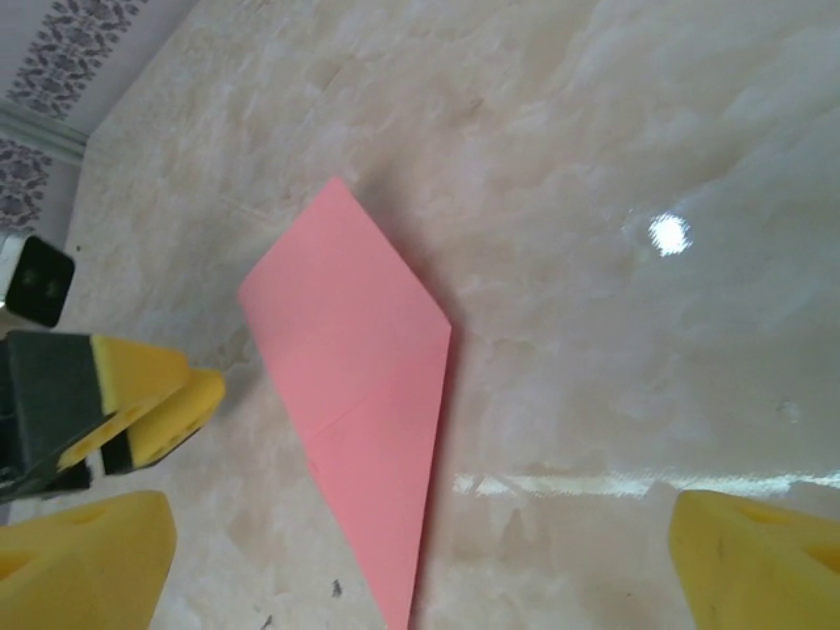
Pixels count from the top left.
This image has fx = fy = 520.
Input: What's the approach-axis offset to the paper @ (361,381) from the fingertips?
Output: around 0.130 m
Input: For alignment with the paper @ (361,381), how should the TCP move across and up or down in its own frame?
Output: left 0.027 m, then down 0.054 m
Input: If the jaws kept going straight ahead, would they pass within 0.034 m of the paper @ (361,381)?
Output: no
